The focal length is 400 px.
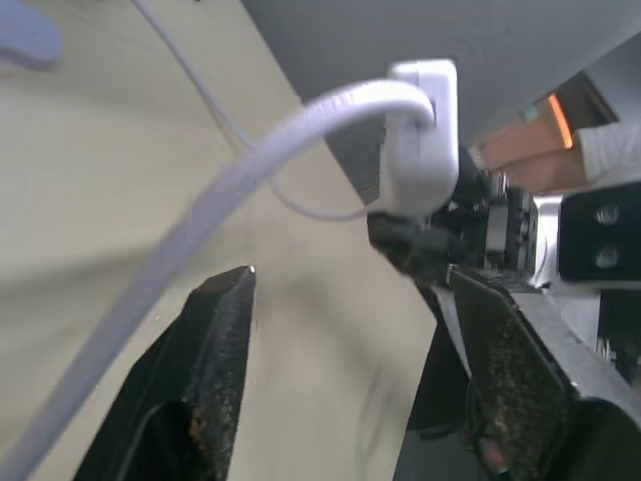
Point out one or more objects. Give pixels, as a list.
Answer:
- thin white cord (250, 165)

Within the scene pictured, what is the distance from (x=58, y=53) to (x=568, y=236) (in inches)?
11.29

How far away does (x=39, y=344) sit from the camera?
14.2cm

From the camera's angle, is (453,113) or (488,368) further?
(453,113)

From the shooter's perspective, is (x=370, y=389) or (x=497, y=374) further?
(x=370, y=389)

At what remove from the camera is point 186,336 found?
68 millimetres

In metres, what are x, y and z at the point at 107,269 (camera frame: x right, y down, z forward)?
(-0.101, 0.013, 0.186)

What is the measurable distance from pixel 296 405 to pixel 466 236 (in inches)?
5.87

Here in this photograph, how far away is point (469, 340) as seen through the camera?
9.0 centimetres

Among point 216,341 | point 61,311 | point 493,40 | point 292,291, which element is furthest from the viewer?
point 493,40

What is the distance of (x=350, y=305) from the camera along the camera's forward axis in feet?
1.29

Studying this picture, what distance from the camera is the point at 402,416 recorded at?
1.210ft

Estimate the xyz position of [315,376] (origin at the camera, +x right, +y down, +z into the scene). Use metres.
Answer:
(-0.003, 0.096, 0.283)

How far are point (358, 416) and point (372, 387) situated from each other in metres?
0.05

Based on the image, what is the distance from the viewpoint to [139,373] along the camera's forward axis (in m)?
0.06

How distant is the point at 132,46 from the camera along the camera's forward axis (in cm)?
31.2

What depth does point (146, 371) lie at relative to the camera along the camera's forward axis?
6.4 centimetres
